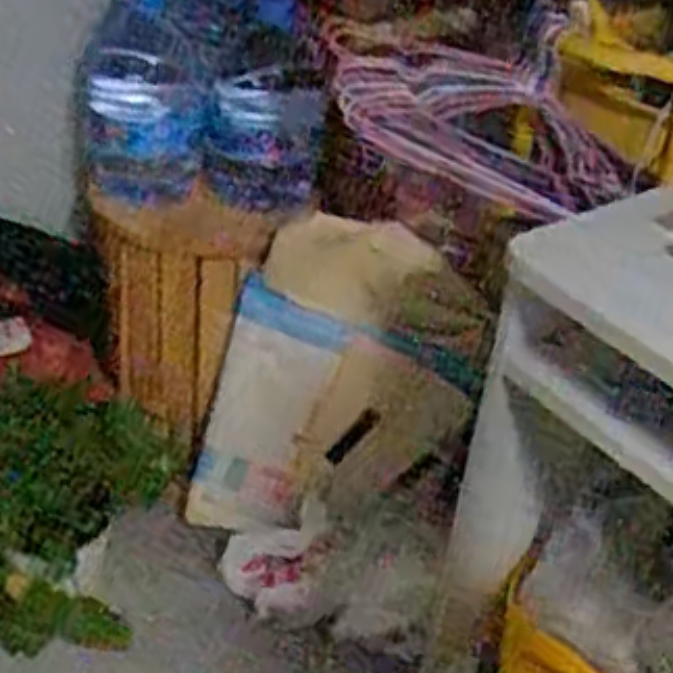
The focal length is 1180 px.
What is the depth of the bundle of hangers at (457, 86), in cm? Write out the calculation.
Opposite edges: (323, 23), (634, 190)
Actual size ≈ 42.7 cm
Apparent size = √((634 − 323)² + (190 − 23)²) = 353 px
Distance from the camera = focal length × actual size ÷ apparent size = 1180 × 42.7 ÷ 353 = 142.7 cm
